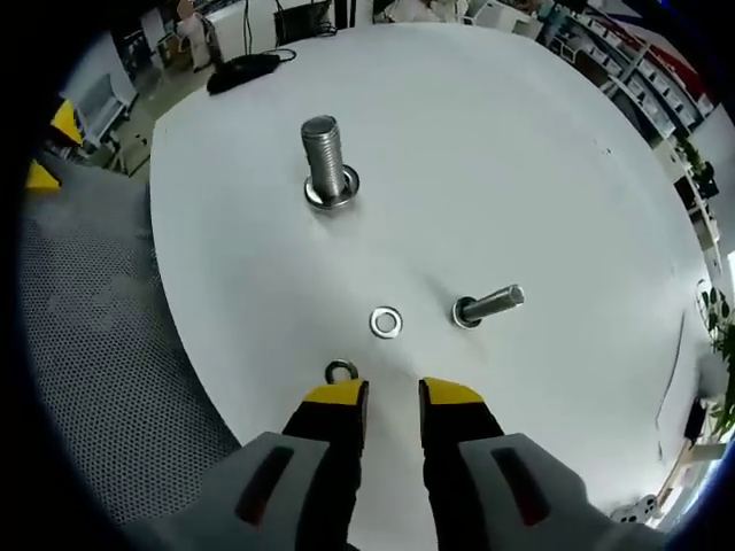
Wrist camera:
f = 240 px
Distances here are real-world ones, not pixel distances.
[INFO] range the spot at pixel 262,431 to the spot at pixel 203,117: 337 mm
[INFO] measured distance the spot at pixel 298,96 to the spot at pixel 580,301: 337 mm
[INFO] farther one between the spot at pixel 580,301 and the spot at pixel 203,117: the spot at pixel 203,117
